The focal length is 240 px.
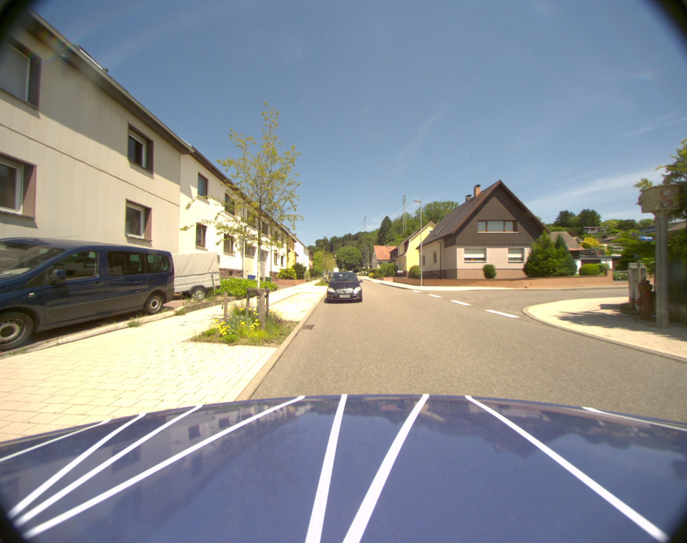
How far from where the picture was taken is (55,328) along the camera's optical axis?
4530 millimetres

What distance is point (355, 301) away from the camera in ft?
40.6

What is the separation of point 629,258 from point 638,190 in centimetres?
172

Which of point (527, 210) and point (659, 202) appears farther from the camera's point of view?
point (527, 210)

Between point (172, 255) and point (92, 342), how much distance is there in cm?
720

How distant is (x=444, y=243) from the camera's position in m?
26.5

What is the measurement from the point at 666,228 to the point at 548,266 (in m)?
17.4

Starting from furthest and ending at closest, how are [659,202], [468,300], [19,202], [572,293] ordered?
[572,293] > [468,300] > [19,202] > [659,202]

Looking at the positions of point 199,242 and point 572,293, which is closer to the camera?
point 199,242

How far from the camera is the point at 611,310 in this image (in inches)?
337

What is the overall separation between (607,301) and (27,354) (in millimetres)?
19003

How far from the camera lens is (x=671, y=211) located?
5.32 m

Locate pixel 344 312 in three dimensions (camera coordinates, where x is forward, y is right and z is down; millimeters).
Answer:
(9837, 4, 1557)

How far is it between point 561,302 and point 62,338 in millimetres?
17228

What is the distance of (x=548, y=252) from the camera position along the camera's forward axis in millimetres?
20187

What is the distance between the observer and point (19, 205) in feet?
19.8

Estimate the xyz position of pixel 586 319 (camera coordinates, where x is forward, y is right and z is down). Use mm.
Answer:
(7498, 7521, 1391)

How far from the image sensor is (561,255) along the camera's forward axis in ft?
65.5

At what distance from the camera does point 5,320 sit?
409 centimetres

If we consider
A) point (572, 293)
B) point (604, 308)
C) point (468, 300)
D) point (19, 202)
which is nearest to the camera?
point (19, 202)

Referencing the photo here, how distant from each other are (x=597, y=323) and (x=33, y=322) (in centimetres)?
1288

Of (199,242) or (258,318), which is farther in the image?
(199,242)

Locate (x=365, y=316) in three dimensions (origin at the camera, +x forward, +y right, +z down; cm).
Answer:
(898, 76, 156)
